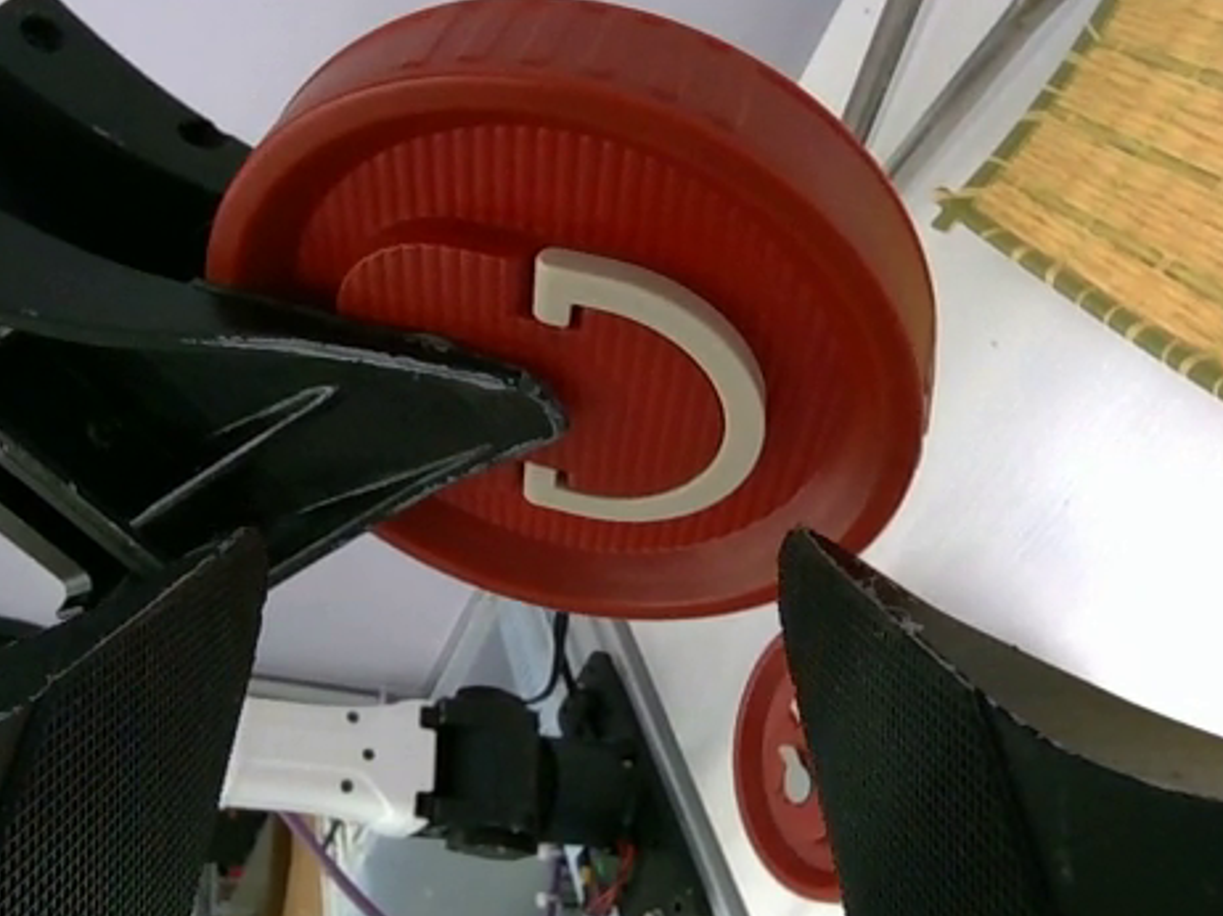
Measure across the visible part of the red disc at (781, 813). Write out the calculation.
True size: about 9.2 cm
Edge pixels: (751, 675), (799, 892)
Size in pixels = sqrt((799 - 751)^2 + (892 - 675)^2) = 222 px
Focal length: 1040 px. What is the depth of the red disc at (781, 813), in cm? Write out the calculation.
Depth = focal length * true size / size in pixels = 1040 * 9.2 / 222 = 43.1 cm
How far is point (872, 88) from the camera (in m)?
0.578
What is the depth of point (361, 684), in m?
0.973
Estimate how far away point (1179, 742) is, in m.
0.075
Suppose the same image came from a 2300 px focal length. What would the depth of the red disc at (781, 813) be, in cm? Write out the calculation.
Depth = focal length * true size / size in pixels = 2300 * 9.2 / 222 = 95.3 cm
